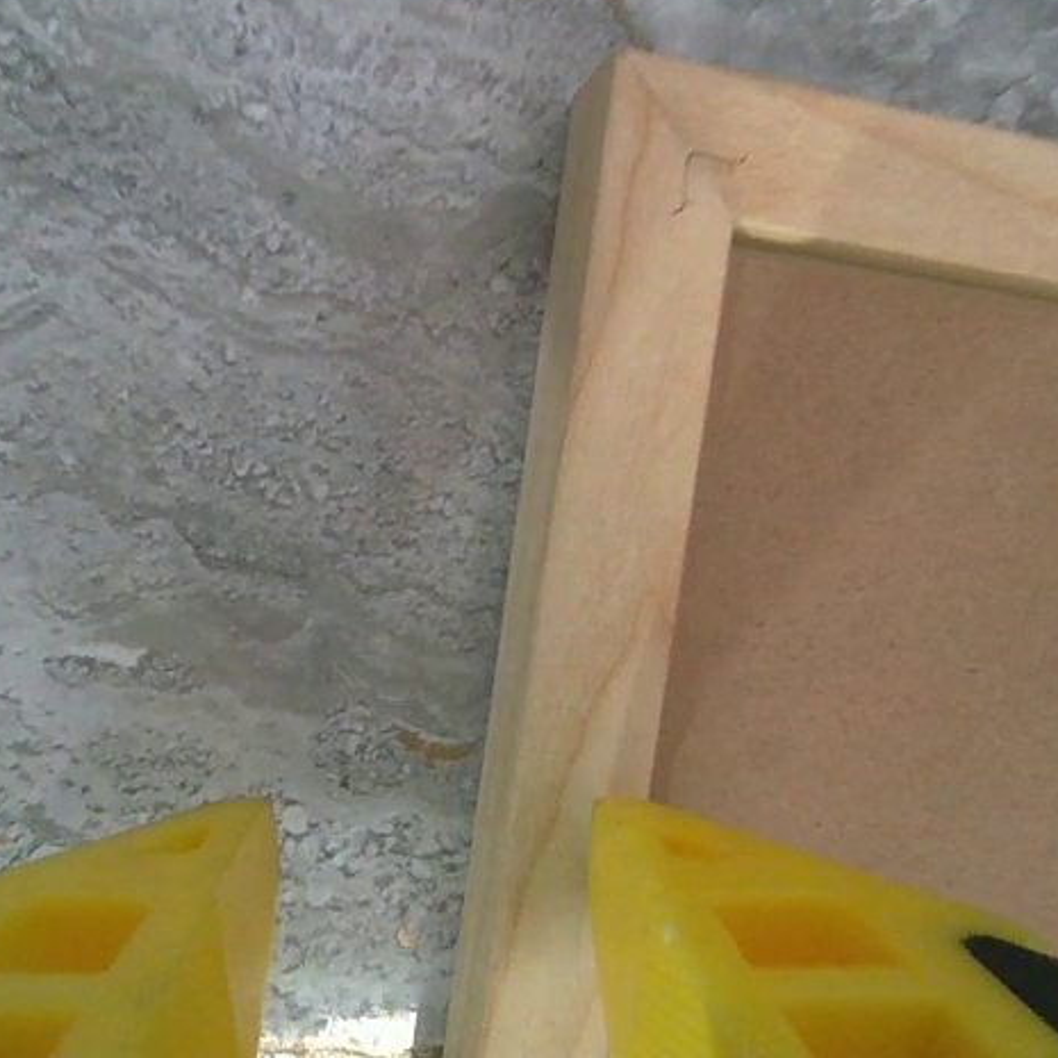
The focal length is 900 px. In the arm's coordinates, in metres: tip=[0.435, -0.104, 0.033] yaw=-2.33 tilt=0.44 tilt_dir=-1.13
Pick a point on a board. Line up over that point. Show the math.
Board: pixel (822, 608)
Where the gripper would land: (412, 798)
Error right in the picture: about 0.049 m
Error up in the picture: about 0.022 m
Picture right, in the arm's axes = (cos(yaw), sin(yaw)) = (cos(-2.33), sin(-2.33)) = (-0.688, -0.725)
Picture up, in the arm's axes = (-sin(yaw), cos(yaw)) = (0.725, -0.688)
Move = error right * picture right + error up * picture up = 0.049 * (-0.688, -0.725) + 0.022 * (0.725, -0.688) = (-0.018, -0.051) m
Target = tip + move = (0.435, -0.104) + (-0.018, -0.051) = (0.417, -0.155) m
Distance to move = sqrt((-0.018)^2 + (-0.051)^2) = 0.054 m
Already lined up (within 0.02 m)? 0.054 >= 0.02, so no
